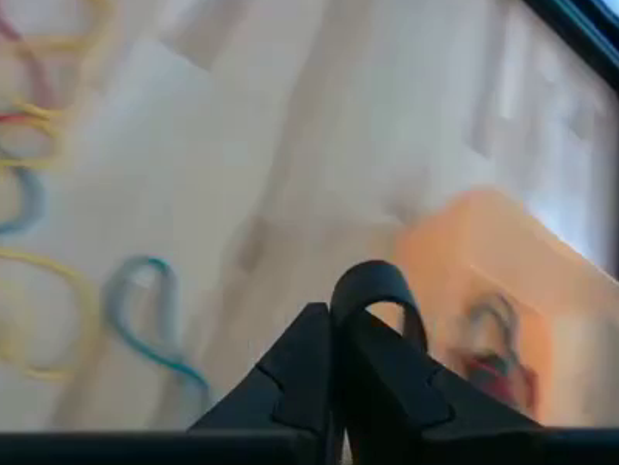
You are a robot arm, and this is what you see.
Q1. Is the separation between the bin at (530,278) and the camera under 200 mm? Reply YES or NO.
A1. NO.

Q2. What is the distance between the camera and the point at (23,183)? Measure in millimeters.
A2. 221 mm.

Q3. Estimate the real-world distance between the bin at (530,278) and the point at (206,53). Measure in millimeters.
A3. 266 mm.

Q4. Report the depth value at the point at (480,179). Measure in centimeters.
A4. 40 cm.

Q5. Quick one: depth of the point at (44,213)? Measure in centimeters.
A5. 22 cm.

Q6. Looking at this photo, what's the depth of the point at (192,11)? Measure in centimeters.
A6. 29 cm.

